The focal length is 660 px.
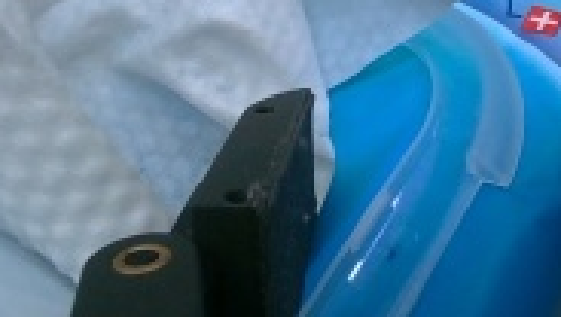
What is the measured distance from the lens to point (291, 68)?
4.85 inches

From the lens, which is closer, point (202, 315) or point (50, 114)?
point (202, 315)

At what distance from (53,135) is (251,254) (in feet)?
0.183

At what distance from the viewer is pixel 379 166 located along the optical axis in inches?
3.97

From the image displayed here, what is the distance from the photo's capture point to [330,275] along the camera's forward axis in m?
0.092

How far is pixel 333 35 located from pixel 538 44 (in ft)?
0.130

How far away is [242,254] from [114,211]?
0.158 ft

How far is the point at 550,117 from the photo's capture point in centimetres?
9.3

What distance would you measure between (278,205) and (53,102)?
0.054 meters

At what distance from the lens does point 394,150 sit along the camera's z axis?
0.332 feet

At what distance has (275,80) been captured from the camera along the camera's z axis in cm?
12.3

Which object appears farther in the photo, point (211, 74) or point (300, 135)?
point (211, 74)

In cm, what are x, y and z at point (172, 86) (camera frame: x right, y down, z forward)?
(-1.9, -1.3, 12.5)

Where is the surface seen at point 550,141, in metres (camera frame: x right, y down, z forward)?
(0.039, -0.002, 0.092)

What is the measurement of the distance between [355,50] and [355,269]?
47 millimetres

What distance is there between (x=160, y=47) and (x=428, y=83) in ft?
0.165

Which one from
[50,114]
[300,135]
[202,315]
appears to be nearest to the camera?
[202,315]

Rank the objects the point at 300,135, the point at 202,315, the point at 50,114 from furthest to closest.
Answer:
1. the point at 50,114
2. the point at 300,135
3. the point at 202,315

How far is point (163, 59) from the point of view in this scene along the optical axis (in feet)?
0.411

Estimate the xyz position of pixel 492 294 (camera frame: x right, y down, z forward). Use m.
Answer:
(0.028, 0.018, 0.085)

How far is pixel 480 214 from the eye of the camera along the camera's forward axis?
0.090 meters

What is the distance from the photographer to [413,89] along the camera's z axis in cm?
10.8
